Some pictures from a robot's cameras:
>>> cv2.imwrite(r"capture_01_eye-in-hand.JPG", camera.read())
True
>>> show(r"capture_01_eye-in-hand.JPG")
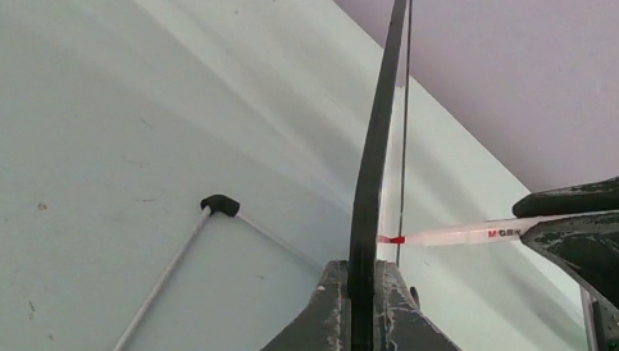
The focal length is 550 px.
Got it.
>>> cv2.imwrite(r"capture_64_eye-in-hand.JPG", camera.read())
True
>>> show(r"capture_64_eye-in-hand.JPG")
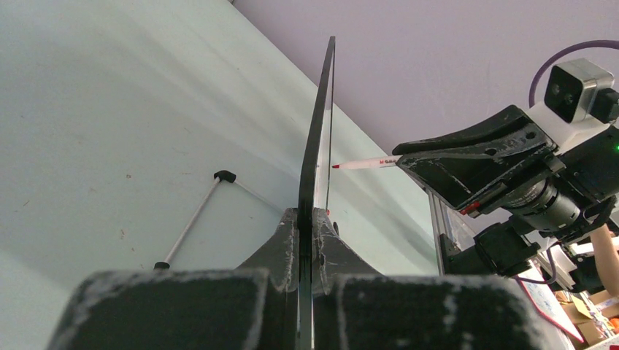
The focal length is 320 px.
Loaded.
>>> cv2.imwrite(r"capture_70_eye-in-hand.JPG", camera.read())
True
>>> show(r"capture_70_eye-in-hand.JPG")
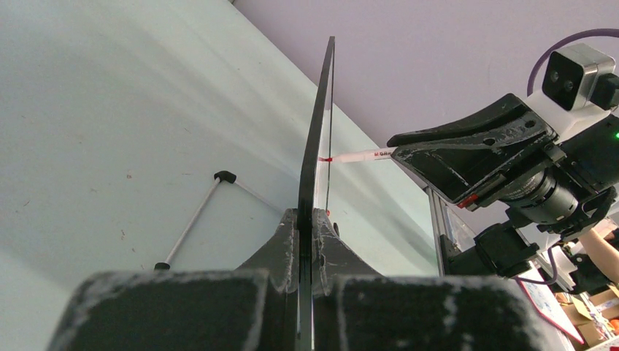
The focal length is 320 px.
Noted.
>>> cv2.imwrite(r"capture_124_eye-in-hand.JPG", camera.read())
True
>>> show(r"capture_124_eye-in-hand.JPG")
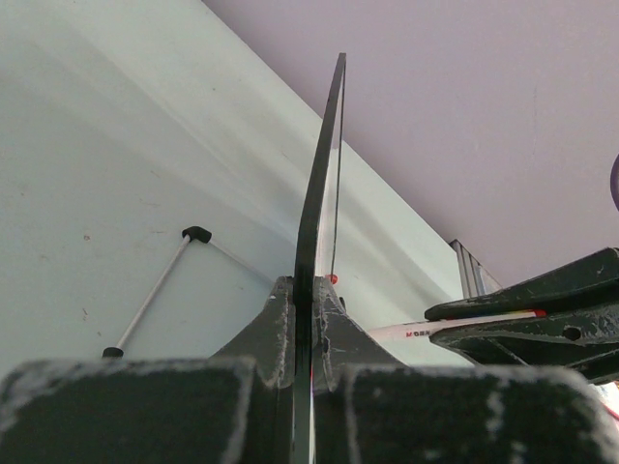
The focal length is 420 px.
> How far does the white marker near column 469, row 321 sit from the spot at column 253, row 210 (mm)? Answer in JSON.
{"estimate_mm": 254}
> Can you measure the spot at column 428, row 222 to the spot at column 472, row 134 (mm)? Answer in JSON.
{"estimate_mm": 205}
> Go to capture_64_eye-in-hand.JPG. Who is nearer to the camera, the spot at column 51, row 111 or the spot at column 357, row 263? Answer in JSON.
{"estimate": "spot at column 357, row 263"}
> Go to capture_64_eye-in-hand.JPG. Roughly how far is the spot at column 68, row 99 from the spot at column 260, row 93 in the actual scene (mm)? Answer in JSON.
{"estimate_mm": 305}
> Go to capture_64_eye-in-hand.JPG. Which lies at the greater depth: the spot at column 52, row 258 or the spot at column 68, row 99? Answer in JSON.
{"estimate": "spot at column 68, row 99"}
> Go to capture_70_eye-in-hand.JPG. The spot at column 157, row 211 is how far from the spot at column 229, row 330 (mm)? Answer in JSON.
{"estimate_mm": 276}
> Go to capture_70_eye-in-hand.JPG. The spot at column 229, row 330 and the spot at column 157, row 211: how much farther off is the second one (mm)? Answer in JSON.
{"estimate_mm": 244}
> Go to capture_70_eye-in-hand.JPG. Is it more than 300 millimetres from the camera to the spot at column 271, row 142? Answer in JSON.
{"estimate": true}
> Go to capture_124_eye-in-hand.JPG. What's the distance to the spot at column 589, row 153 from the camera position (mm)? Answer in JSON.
{"estimate_mm": 761}
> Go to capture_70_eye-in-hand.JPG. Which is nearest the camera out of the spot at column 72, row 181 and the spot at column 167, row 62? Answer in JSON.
{"estimate": "spot at column 72, row 181"}
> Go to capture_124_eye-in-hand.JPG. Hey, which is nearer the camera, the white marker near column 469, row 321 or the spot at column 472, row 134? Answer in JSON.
{"estimate": "white marker near column 469, row 321"}
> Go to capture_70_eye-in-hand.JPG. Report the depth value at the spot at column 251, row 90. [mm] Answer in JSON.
{"estimate_mm": 540}
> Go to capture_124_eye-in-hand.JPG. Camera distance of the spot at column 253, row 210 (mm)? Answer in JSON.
{"estimate_mm": 444}
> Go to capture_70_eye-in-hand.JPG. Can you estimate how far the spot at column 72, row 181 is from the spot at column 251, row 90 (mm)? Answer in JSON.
{"estimate_mm": 345}
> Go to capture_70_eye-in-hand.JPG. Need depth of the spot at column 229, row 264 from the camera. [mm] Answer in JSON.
{"estimate_mm": 289}
